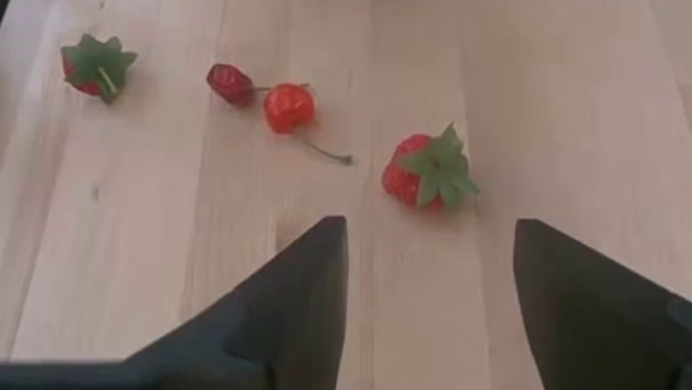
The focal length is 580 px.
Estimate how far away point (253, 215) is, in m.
0.281
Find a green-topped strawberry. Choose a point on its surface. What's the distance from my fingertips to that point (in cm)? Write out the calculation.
Where the fingertips would meet: at (438, 256), depth: about 10.9 cm
Green-topped strawberry: at (95, 61), depth: about 32.7 cm
Forward = object depth - fingertip depth = 32.7 - 10.9 = 21.8 cm
Right of the fingertips: about -17.3 cm
Down from the fingertips: about -7.2 cm
Straight-line distance = sqrt(forward^2 + right^2 + down^2) = sqrt(21.8^2 + (-17.3)^2 + (-7.2)^2) = 28.7 cm
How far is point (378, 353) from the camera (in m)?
0.235
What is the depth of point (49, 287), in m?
0.296
